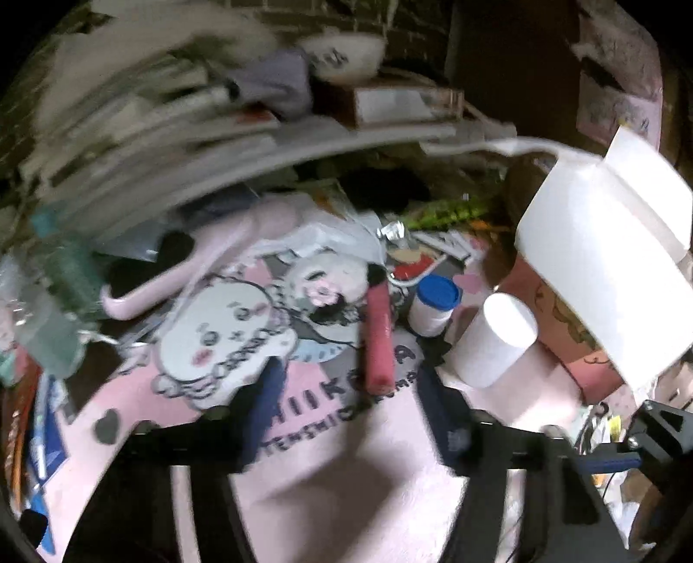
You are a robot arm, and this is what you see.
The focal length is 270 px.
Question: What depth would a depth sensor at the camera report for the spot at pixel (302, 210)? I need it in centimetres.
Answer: 26.5

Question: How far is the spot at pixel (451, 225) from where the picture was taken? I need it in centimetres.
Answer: 27.3

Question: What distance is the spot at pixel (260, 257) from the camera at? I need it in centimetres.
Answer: 22.8

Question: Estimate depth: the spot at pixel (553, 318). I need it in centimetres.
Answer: 16.7

